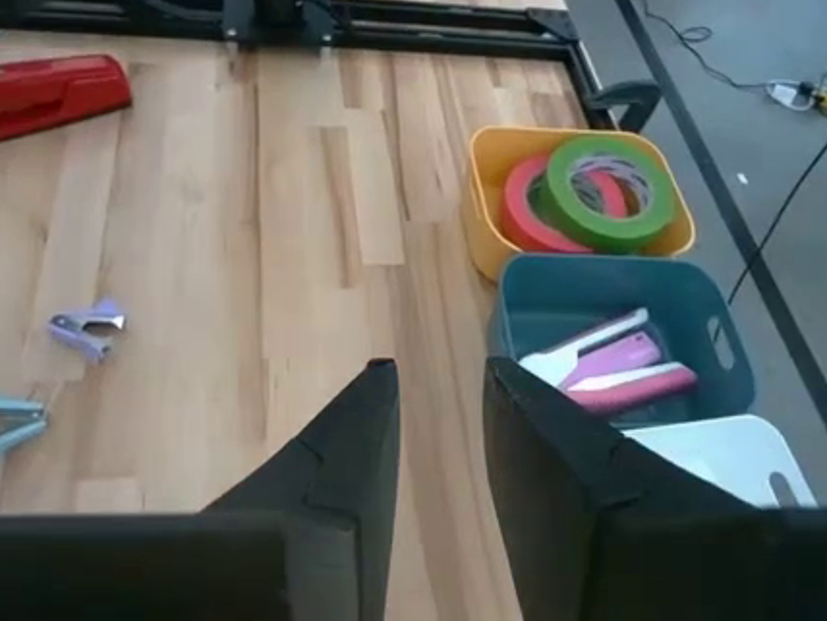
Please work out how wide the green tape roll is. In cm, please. About 12.0 cm.
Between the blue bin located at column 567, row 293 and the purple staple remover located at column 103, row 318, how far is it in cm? About 39.8 cm.
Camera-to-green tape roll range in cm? About 55.0 cm.
